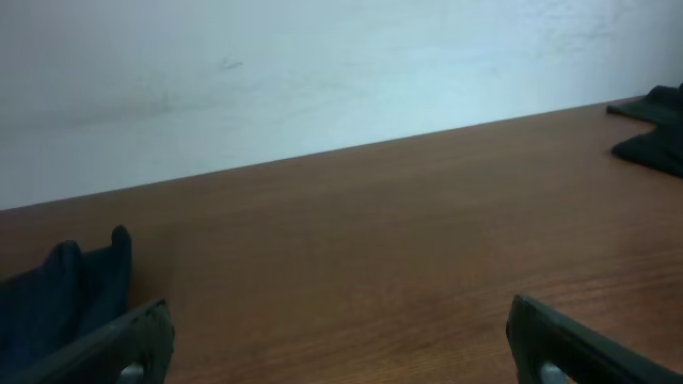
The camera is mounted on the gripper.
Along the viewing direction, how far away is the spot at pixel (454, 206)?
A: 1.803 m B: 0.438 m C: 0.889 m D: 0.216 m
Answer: B: 0.438 m
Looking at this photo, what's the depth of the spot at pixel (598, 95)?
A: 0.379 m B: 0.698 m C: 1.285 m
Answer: B: 0.698 m
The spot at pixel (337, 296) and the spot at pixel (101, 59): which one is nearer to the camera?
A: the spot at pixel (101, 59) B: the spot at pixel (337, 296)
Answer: B: the spot at pixel (337, 296)
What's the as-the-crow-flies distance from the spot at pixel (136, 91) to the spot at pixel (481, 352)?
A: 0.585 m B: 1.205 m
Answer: A: 0.585 m
